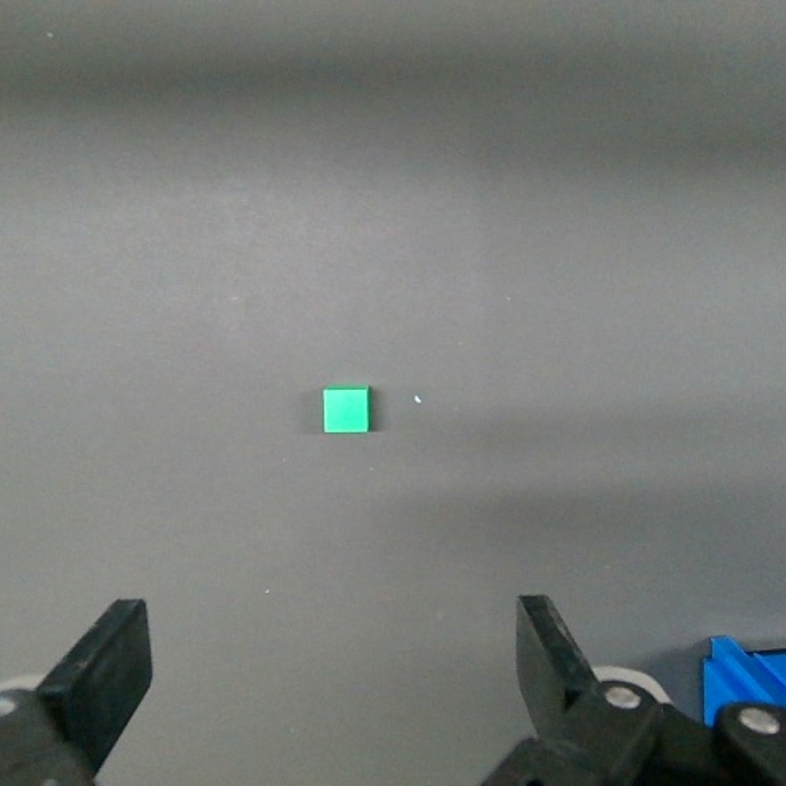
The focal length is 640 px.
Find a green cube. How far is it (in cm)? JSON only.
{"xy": [346, 405], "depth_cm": 51.9}
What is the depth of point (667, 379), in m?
0.541
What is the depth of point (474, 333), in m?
0.540
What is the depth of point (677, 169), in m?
0.514
